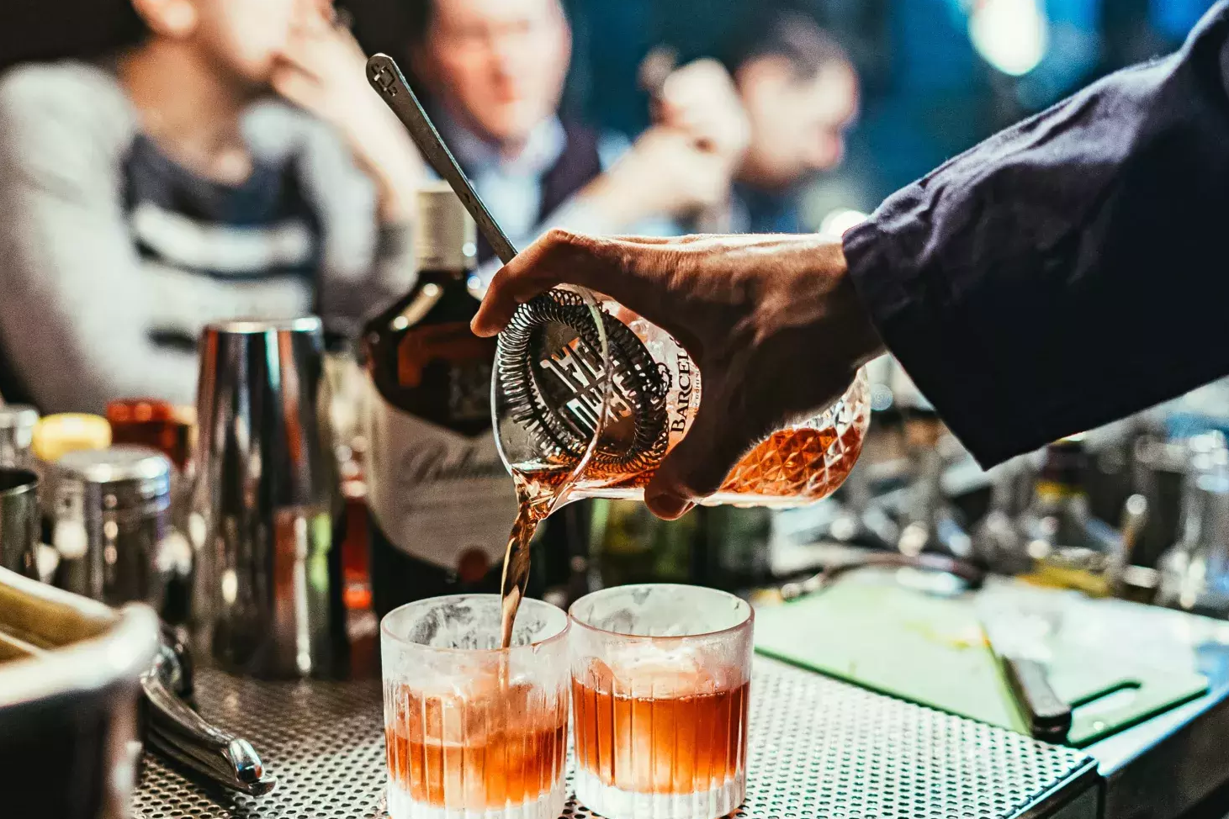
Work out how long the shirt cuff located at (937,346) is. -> 11.3 centimetres.
